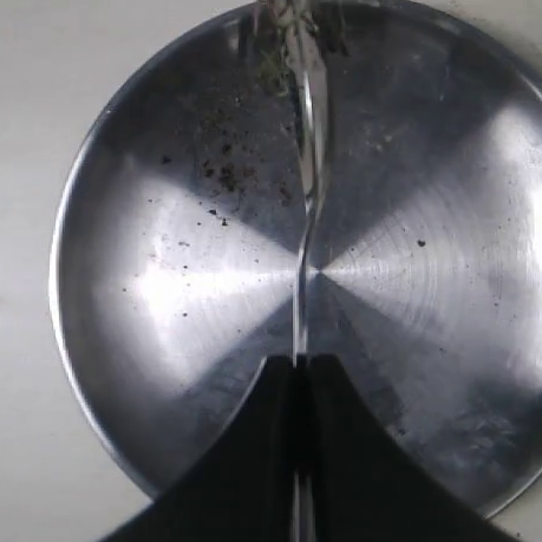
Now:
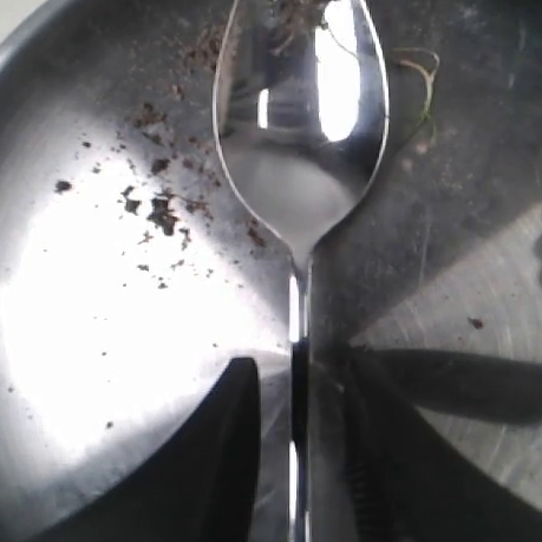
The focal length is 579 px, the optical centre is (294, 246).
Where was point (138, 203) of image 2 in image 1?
[212, 171]
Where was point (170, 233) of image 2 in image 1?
[231, 190]
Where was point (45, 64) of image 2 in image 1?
[159, 84]
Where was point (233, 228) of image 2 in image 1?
[271, 187]
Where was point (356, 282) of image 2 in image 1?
[347, 220]
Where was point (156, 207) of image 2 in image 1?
[223, 173]
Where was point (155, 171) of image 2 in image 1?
[223, 152]
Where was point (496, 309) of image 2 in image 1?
[434, 237]
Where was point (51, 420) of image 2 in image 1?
[151, 310]
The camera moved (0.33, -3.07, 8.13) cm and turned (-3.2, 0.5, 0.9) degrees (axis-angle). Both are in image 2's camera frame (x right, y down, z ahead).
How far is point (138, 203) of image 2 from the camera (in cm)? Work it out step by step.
In image 1: (212, 171)
Lens distortion: small
With the camera's turn undone = (212, 171) rotated by (3.2, -0.5, -0.9) degrees = (205, 139)
Disparity in x = 205 - 138 = 67 px
Pixels from centre = 205 - 294 = -89 px
Depth = (focal length * move right - pixels from centre * move ahead) / disparity = (579 * 0.33 - (-89) * 8.13) / 67 = (191.07 - (-723.57)) / 67 = 914.64 / 67 = 13.7 cm
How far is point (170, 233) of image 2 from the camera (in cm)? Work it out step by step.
In image 1: (231, 190)
Lens distortion: small
With the camera's turn undone = (231, 190) rotated by (3.2, -0.5, -0.9) degrees = (224, 158)
Disparity in y = 158 - 233 = -75 px
Pixels from centre = 158 - 246 = -88 px
Depth = (focal length * move down - pixels from centre * move ahead) / disparity = (579 * (-3.07) - (-88) * 8.13) / (-75) = (-1777.53 - (-715.44)) / (-75) = -1062.09 / (-75) = 14.2 cm
